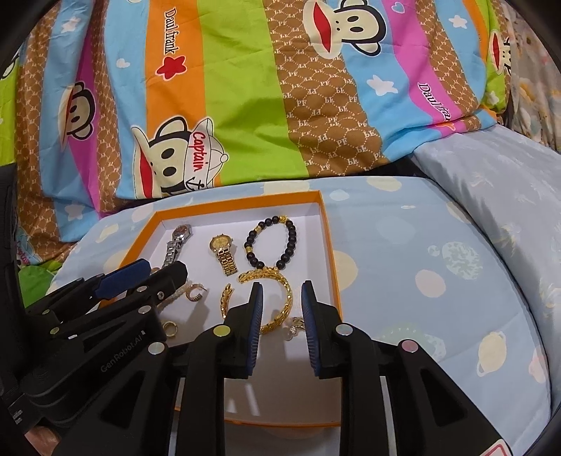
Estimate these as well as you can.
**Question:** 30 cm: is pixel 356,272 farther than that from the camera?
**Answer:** No.

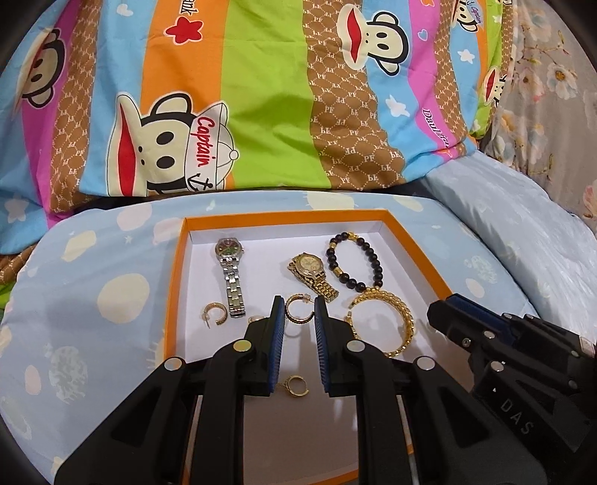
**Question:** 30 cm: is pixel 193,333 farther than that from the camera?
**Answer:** No.

